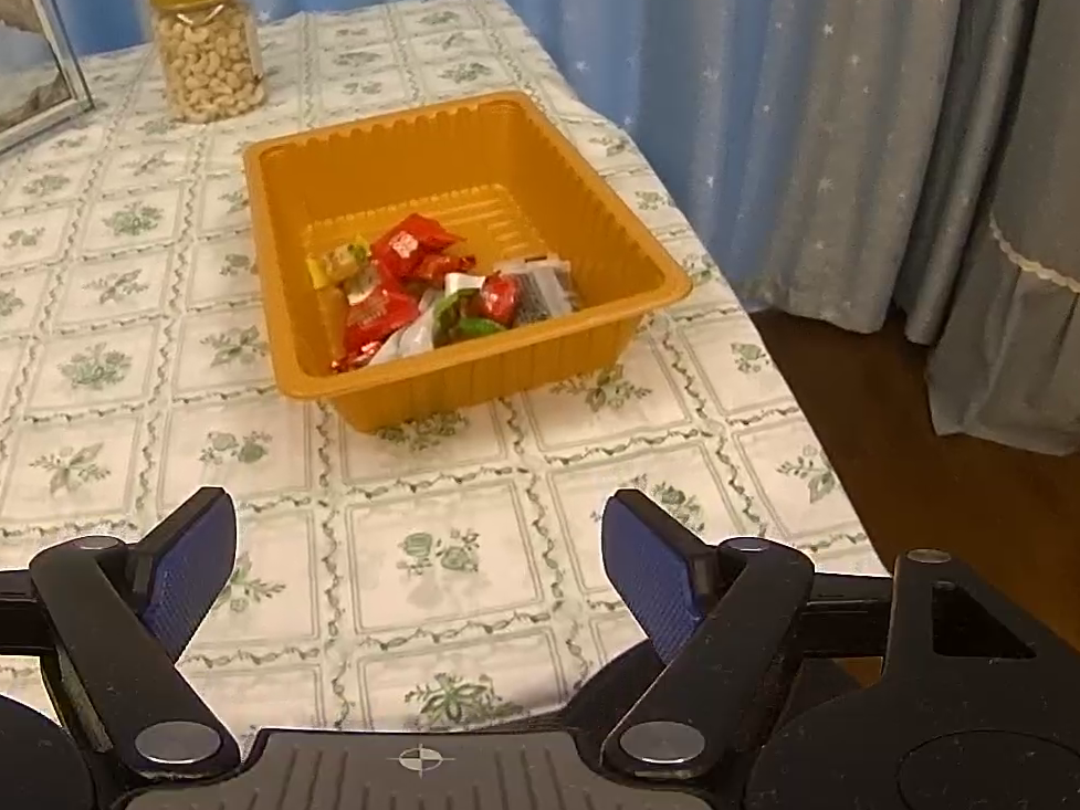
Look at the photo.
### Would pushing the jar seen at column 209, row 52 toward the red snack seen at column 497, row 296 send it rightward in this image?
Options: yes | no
yes

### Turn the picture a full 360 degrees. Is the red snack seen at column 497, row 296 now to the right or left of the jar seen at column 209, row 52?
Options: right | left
right

